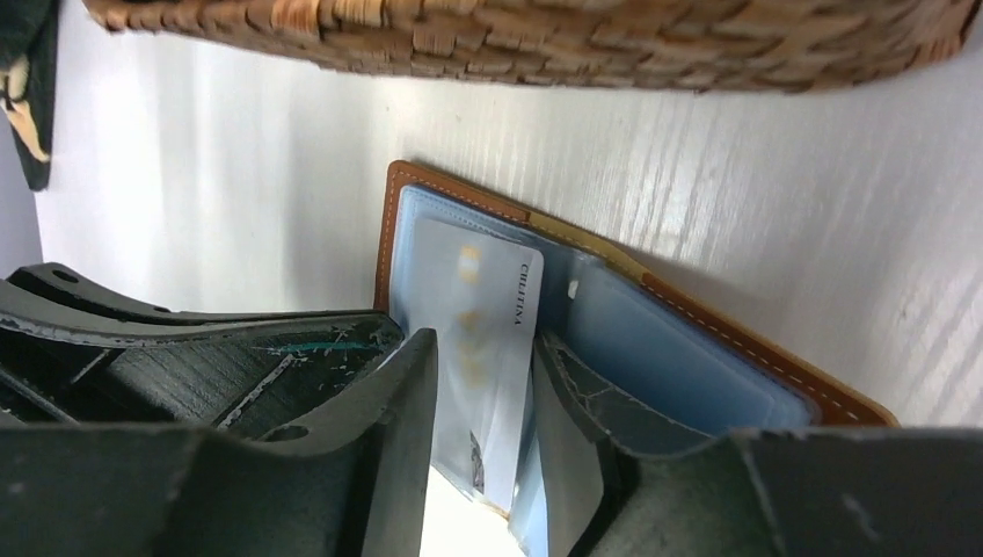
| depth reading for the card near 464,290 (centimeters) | 16 |
